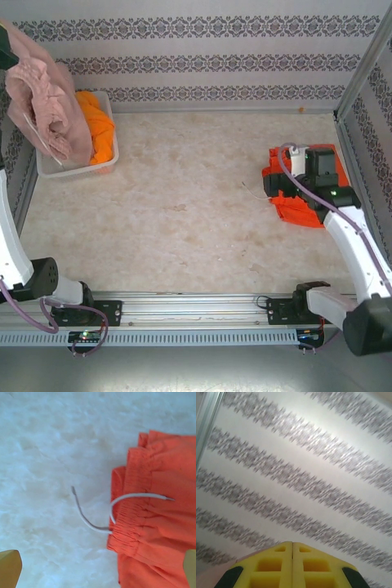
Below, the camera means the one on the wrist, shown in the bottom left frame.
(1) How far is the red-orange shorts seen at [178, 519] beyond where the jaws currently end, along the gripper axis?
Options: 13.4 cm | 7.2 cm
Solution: 13.4 cm
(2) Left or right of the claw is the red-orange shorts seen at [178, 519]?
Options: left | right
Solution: right
